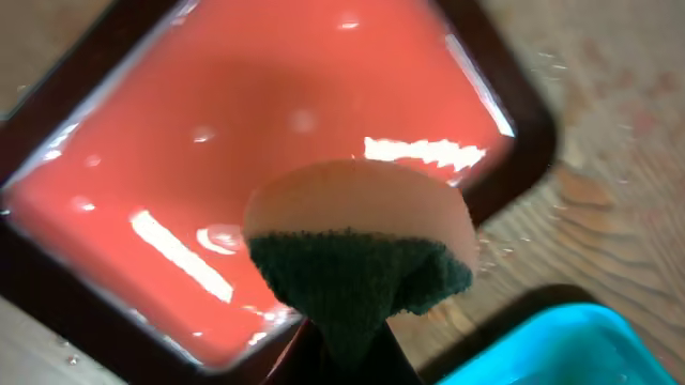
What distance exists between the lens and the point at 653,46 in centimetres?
19.5

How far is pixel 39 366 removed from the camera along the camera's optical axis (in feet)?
0.790

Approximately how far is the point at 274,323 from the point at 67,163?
0.506ft

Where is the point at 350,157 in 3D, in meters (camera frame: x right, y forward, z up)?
(0.004, 0.199, 0.021)

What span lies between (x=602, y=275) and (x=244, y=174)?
9.90 inches

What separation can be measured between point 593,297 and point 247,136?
26.2cm

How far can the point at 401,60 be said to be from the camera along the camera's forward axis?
184 millimetres

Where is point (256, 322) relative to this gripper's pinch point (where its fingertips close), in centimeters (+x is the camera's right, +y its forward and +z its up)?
(-5.7, 13.5, -5.2)

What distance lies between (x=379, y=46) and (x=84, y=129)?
0.539 ft

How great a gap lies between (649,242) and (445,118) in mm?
175

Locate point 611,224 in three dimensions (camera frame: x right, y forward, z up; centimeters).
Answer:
(17.9, 22.9, -2.0)

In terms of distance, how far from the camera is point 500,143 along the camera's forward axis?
20.0 centimetres

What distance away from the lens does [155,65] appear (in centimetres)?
17.8

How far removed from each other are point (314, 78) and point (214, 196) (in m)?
0.088

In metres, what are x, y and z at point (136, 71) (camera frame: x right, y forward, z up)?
(-0.107, 0.178, 0.063)

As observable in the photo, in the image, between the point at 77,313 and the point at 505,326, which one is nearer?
the point at 77,313

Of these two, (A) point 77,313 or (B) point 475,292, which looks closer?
(A) point 77,313

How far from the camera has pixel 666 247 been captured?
0.237 meters

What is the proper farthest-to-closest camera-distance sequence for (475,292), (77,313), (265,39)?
(475,292) → (77,313) → (265,39)

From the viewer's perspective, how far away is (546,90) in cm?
20.0

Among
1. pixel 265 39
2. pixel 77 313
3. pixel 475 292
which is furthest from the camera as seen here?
pixel 475 292

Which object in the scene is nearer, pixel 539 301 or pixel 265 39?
pixel 265 39

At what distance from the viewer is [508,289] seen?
0.241 metres

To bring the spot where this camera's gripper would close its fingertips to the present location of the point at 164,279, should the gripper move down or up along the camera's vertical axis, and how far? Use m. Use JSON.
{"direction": "down", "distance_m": 0.020}

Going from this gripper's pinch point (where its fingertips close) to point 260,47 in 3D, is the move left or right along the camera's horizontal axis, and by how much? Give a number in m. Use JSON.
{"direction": "left", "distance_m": 0.042}

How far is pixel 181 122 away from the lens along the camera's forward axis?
18.8 centimetres

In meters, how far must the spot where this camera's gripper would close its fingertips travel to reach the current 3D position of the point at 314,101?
0.126
